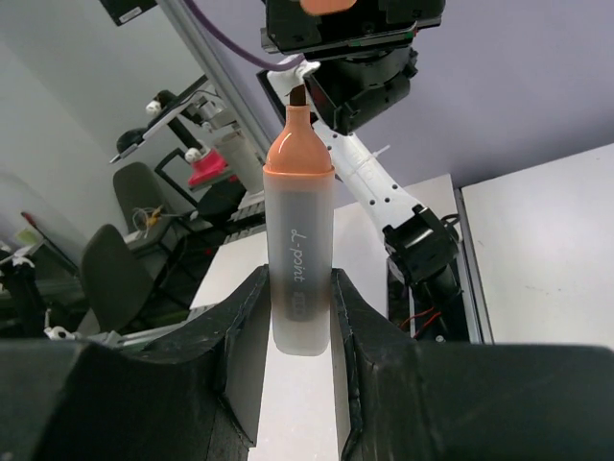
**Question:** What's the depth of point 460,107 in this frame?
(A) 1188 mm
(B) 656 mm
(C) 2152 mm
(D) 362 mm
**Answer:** (B)

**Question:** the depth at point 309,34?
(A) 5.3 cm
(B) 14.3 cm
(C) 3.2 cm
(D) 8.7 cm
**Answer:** (B)

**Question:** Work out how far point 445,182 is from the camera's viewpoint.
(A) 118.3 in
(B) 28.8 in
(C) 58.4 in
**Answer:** (B)

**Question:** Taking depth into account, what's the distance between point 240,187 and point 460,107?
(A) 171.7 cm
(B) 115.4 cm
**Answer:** (B)

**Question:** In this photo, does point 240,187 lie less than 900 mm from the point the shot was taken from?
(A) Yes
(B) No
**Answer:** (B)

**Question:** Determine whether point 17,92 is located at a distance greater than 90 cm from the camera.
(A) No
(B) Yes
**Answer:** (B)

